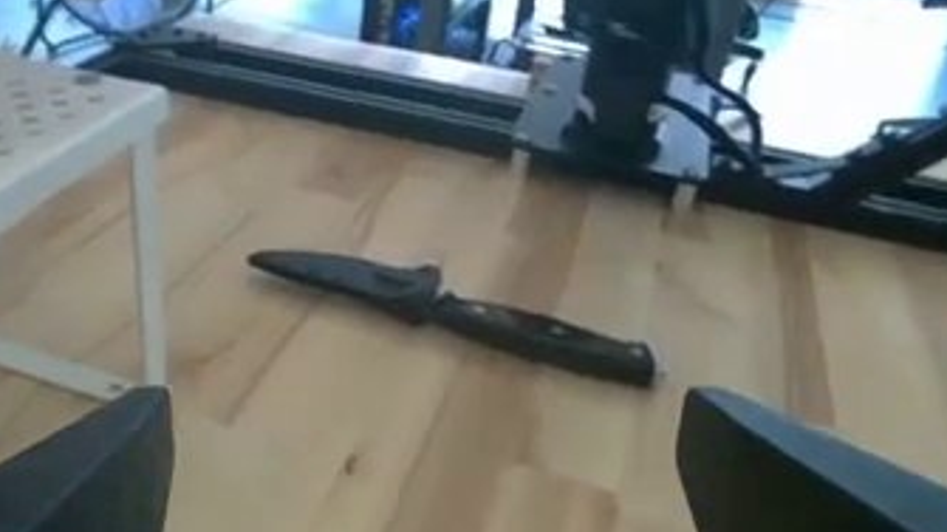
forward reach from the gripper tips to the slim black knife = 0.323 meters
